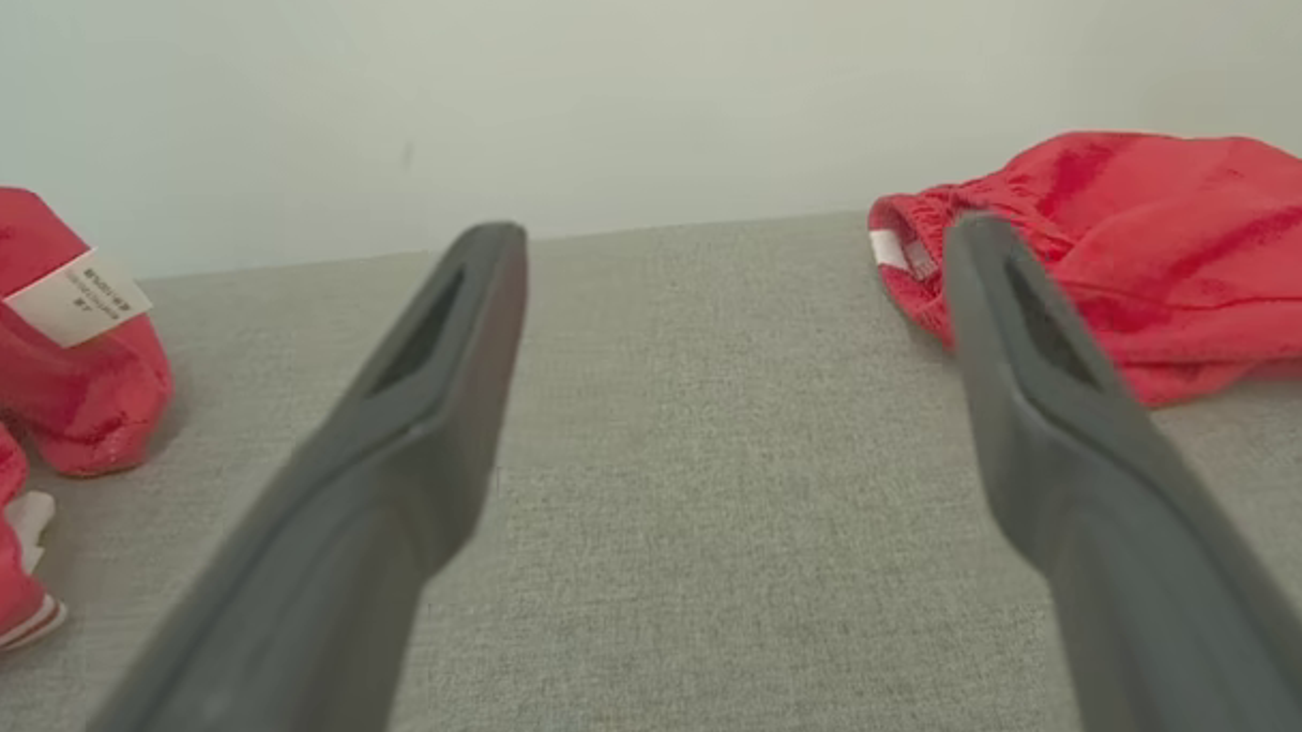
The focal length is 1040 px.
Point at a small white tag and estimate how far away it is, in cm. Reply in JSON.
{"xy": [80, 298], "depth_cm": 31.6}
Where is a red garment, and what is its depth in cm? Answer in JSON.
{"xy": [1223, 255], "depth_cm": 36.8}
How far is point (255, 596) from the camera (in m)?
0.069
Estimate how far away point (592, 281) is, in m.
0.446
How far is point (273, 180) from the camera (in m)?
0.645
